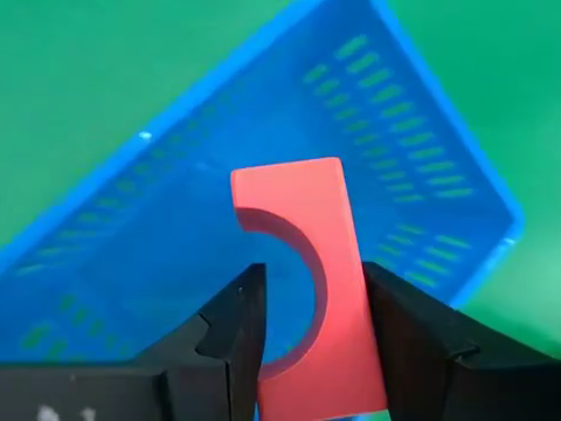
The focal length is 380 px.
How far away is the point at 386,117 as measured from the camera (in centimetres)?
14.5

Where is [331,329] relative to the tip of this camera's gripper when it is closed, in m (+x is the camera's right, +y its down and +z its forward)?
(0.002, 0.007, -0.024)

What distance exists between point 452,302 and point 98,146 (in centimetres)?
14.1

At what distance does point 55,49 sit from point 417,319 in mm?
151

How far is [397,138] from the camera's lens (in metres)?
0.149

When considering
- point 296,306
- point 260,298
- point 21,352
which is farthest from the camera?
point 296,306

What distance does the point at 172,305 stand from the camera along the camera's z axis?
0.524 feet

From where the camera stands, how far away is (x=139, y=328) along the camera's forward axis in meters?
0.155

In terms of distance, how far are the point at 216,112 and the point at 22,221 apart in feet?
0.274

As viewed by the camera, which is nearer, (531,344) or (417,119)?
(417,119)

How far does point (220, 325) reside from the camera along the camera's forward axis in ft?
0.217

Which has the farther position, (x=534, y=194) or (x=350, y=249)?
(x=534, y=194)

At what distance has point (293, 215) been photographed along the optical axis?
0.091 meters

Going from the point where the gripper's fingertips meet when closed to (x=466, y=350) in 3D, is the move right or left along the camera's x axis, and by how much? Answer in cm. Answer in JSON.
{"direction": "right", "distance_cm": 2.0}

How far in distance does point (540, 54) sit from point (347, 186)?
0.461 ft

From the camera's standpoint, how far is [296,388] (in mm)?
81

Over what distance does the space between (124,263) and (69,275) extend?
0.020m

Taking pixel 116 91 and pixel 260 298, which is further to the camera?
pixel 116 91

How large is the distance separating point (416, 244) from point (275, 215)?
93mm

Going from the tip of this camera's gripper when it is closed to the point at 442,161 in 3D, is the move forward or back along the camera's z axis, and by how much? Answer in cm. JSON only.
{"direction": "forward", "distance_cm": 3.2}

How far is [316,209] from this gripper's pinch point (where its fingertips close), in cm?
2.7

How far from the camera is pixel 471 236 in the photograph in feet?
0.470

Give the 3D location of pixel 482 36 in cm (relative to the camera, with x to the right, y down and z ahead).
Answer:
(10.5, -9.1, 19.8)

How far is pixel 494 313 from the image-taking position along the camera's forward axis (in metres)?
0.212

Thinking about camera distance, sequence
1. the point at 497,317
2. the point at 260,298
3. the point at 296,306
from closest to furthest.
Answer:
the point at 260,298 → the point at 296,306 → the point at 497,317

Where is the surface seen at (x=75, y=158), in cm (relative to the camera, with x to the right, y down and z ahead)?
(-7.8, -2.0, 14.3)

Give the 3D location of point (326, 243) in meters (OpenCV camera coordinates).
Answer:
(0.011, 0.008, 0.091)
